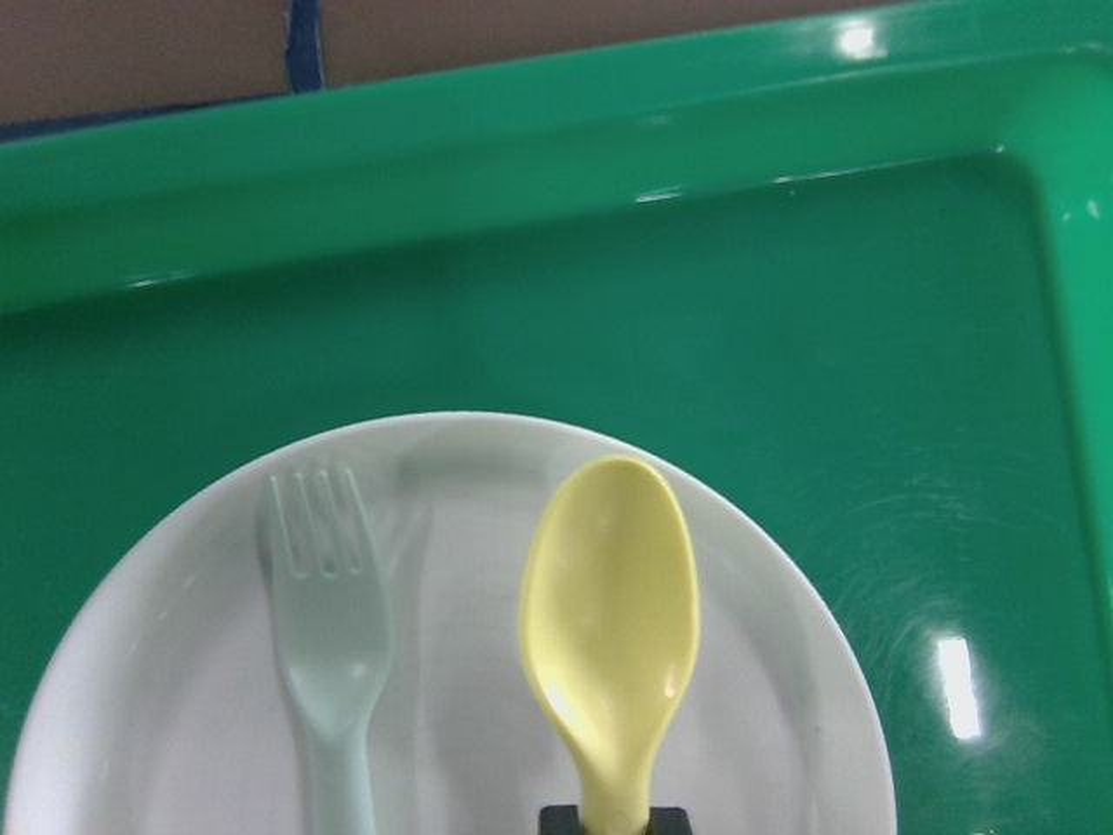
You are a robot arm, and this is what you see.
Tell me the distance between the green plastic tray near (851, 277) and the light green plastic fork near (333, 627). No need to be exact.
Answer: A string stretched from the green plastic tray near (851, 277) to the light green plastic fork near (333, 627) would measure 147 mm.
